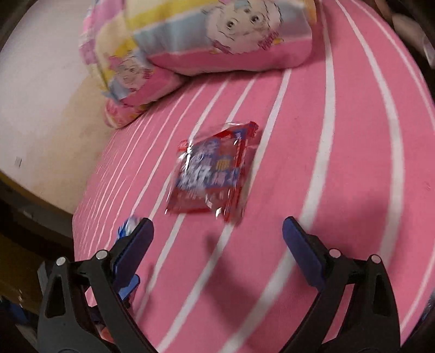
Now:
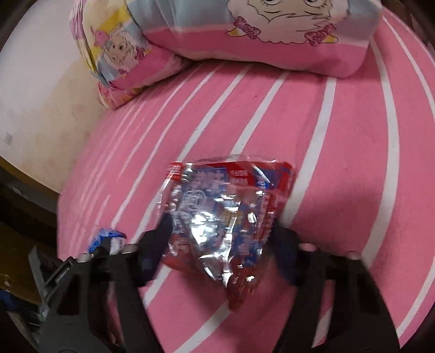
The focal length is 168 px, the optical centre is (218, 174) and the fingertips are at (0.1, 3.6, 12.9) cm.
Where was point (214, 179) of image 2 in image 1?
[210, 147]
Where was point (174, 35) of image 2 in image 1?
[172, 58]
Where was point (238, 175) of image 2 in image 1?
[225, 140]
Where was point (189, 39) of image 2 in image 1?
[184, 59]
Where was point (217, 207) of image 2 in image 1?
[212, 161]
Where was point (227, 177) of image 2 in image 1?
[219, 143]
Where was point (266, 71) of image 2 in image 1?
[243, 76]
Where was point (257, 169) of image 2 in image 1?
[235, 130]
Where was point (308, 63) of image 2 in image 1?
[268, 63]
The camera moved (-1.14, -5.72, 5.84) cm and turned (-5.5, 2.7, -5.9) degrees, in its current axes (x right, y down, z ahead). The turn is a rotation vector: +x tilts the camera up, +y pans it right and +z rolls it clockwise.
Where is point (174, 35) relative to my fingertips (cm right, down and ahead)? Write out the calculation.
In image 1: (172, 58)
Lens distortion: too large to triangulate
Depth ≈ 16.9 cm
Right of the camera ≈ -6.1 cm
Down from the camera ≈ -19.4 cm
Offset = (right, down, depth) - fingertips = (-6.1, -19.4, 16.9) - (0.1, 3.6, 12.9) = (-6.2, -23.0, 4.0) cm
Between the fingers? no
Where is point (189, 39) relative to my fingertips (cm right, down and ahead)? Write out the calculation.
In image 1: (184, 59)
Lens distortion: too large to triangulate
Depth ≈ 17.0 cm
Right of the camera ≈ -3.8 cm
Down from the camera ≈ -18.3 cm
Offset = (right, down, depth) - fingertips = (-3.8, -18.3, 17.0) - (0.1, 3.6, 12.9) = (-3.9, -21.9, 4.1) cm
Between the fingers? no
